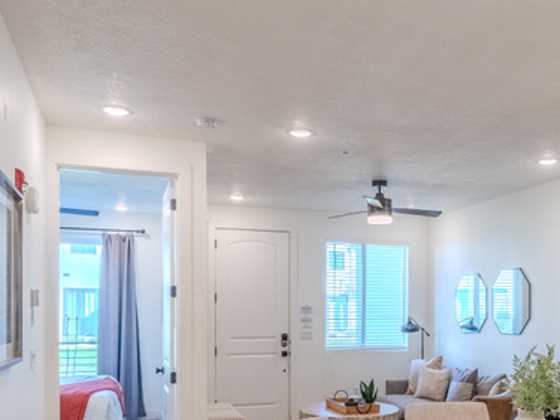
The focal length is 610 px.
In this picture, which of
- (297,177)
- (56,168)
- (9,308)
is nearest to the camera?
(9,308)

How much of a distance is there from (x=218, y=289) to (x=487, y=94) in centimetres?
433

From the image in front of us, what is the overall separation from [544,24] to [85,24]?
189 cm

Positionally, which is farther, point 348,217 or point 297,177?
point 348,217

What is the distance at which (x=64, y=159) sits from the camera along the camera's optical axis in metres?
4.25

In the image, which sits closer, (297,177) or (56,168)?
(56,168)

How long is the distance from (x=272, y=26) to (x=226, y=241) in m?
4.56

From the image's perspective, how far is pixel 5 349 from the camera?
2504 mm

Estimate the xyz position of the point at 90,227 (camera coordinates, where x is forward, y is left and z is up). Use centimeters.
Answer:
(770, 217, -29)

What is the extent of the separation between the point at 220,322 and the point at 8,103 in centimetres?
439

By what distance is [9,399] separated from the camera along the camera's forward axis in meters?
2.77

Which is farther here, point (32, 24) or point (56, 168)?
point (56, 168)

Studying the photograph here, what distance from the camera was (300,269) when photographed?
284 inches

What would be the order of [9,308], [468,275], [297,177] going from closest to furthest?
[9,308] < [297,177] < [468,275]

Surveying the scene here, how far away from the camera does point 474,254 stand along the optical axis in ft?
21.3

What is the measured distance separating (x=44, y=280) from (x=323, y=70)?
219 cm

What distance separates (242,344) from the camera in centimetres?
697

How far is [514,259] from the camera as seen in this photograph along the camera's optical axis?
572 cm

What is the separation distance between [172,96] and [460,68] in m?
1.55

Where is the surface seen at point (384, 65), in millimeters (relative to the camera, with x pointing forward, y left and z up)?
(3052, -525, 669)

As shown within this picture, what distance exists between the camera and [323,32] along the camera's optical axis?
9.07ft

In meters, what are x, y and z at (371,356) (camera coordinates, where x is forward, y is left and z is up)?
(7.23, -1.14, -1.81)

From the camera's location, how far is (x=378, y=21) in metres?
2.64
